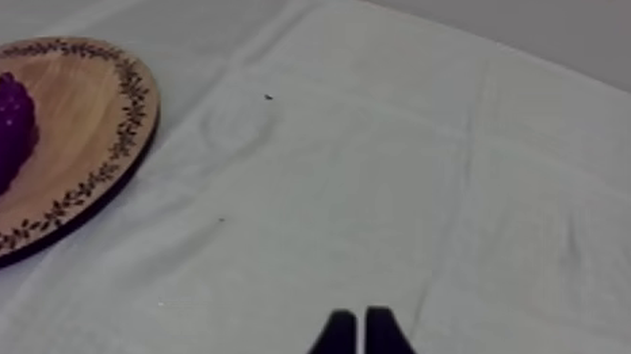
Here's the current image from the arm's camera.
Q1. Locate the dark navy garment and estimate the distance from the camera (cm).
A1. I can't spot any dark navy garment.

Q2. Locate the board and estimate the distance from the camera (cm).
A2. (75, 98), 40 centimetres

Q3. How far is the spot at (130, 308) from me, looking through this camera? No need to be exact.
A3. 28 centimetres.

